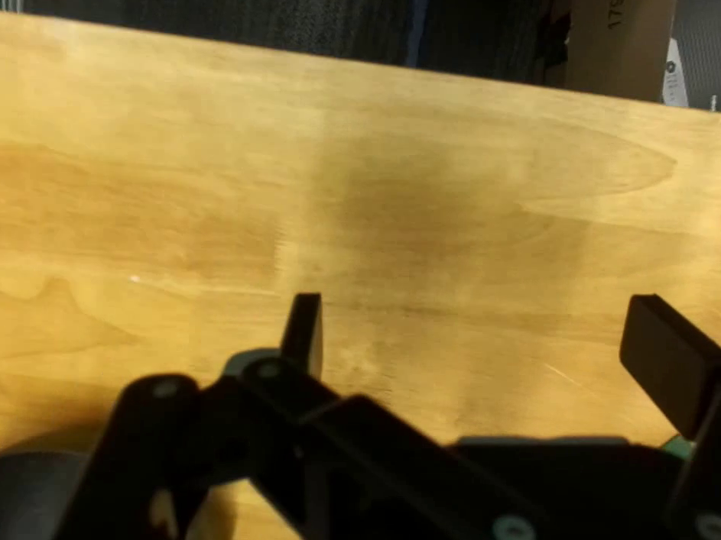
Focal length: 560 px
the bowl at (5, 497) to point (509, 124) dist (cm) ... 35.7
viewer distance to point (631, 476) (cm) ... 8.8
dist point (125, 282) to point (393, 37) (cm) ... 91.8
